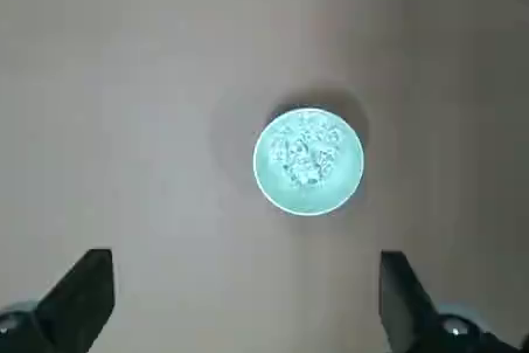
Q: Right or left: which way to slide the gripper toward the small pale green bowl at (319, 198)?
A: Going by the photo, right.
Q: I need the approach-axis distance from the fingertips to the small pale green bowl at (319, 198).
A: That'd be 41.9 centimeters.
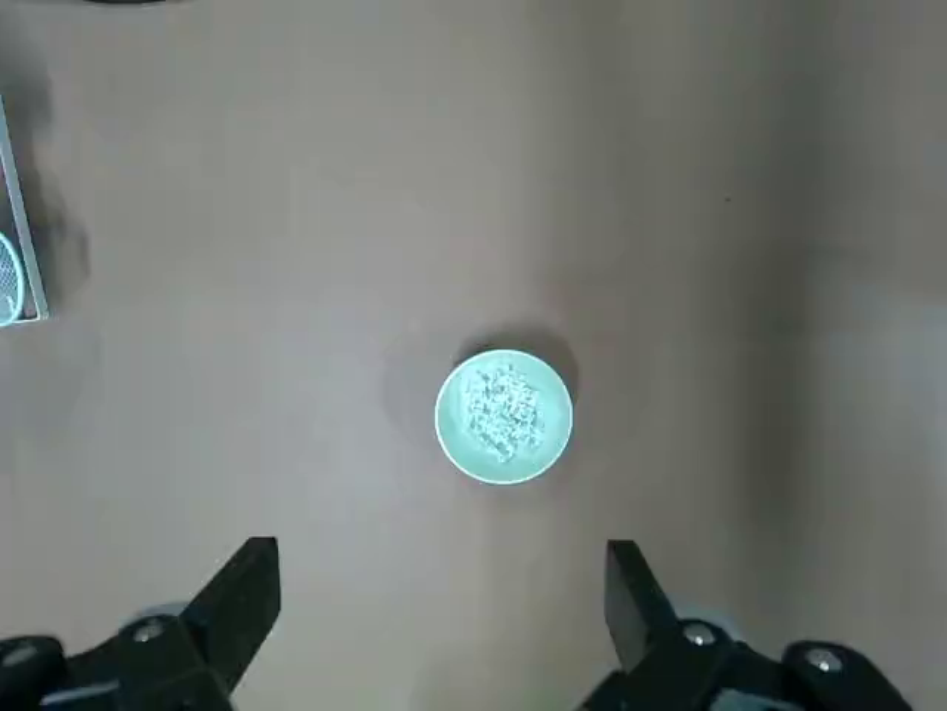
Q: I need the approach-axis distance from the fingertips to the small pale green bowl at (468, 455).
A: That'd be 42.5 centimeters.
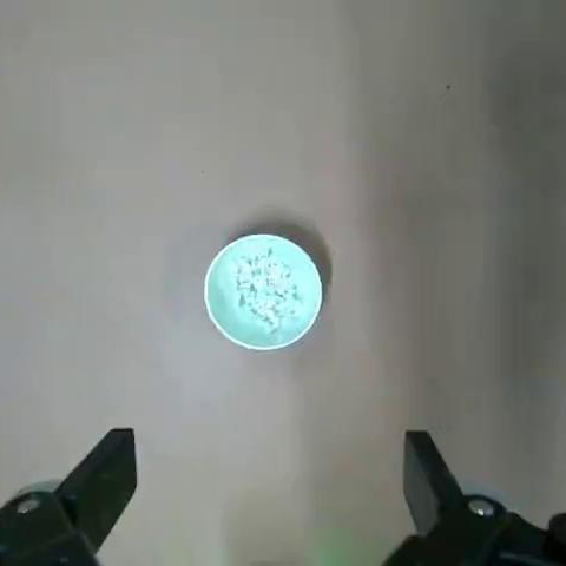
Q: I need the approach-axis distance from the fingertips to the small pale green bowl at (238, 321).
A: That'd be 40.2 centimeters.
